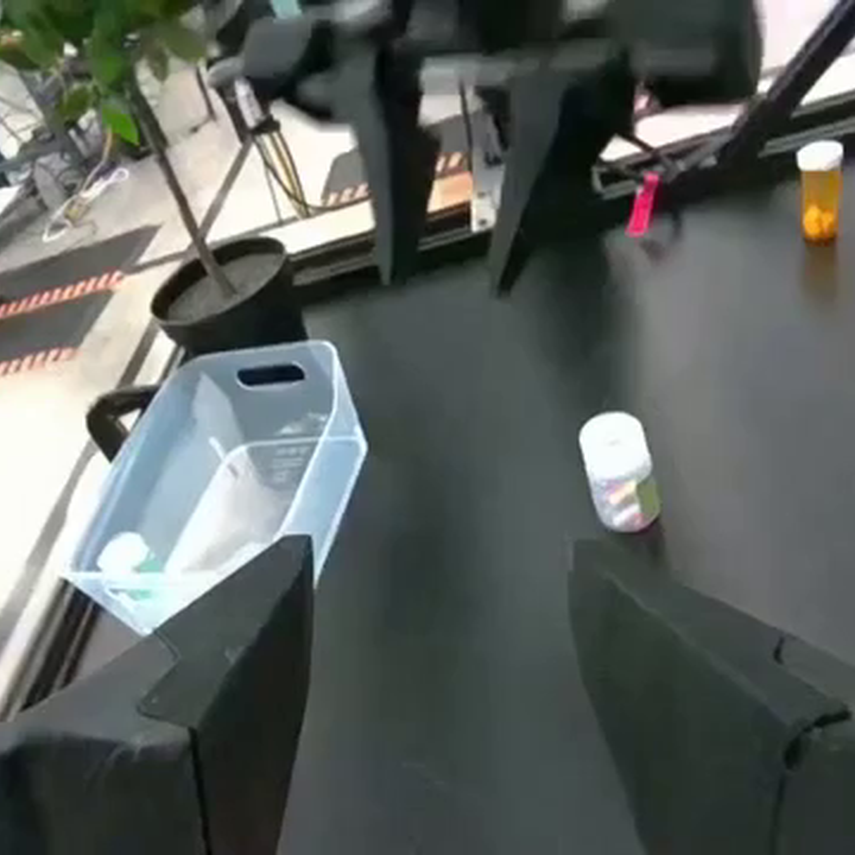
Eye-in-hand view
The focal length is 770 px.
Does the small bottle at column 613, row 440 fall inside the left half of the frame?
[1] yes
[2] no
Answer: [2]
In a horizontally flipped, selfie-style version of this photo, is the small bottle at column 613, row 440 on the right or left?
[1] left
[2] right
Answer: [1]
